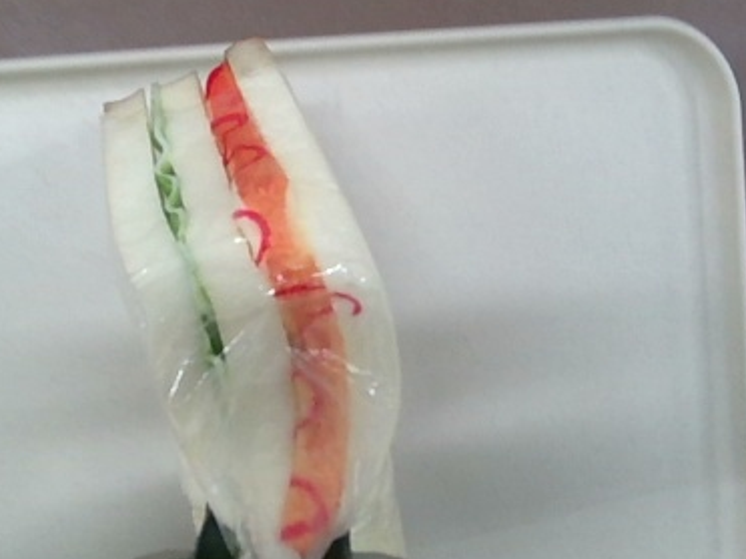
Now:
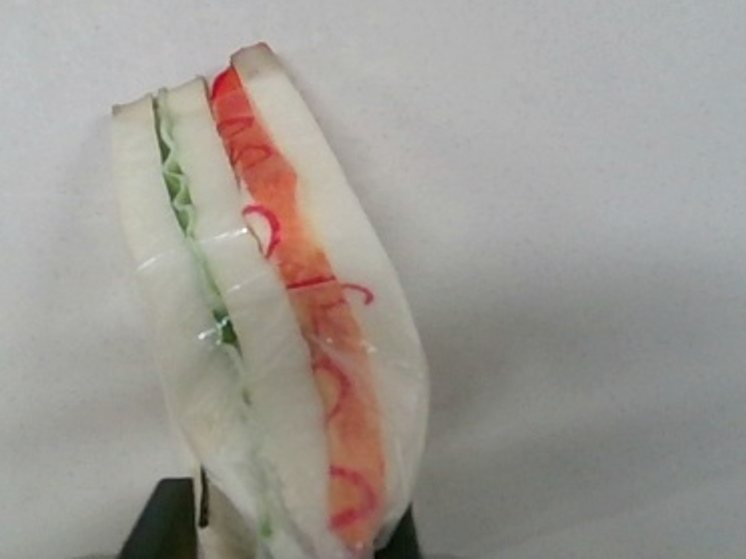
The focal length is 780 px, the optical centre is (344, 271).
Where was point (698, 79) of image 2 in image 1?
[611, 225]
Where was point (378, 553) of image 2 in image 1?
on the gripper
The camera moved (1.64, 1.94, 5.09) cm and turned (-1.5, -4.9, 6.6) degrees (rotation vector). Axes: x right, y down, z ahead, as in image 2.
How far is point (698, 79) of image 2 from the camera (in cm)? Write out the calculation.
In image 1: (611, 225)
Lens distortion: small
With the camera's turn undone = (611, 225) rotated by (1.5, 4.9, -6.6) degrees = (680, 167)
Parallax in y = 167 - 79 = 88 px
Pixels from centre = 167 - 271 = -104 px
Depth = (focal length · move down - pixels from centre · move ahead) / parallax = (780 · 1.94 - (-104) · 5.09) / 88 = (1513.2 - (-529.36)) / 88 = 2042.56 / 88 = 23.2 cm
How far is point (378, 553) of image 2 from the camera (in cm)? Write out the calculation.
In image 1: it moves with the camera, so can't triangulate
Depth ≈ 12.7 cm
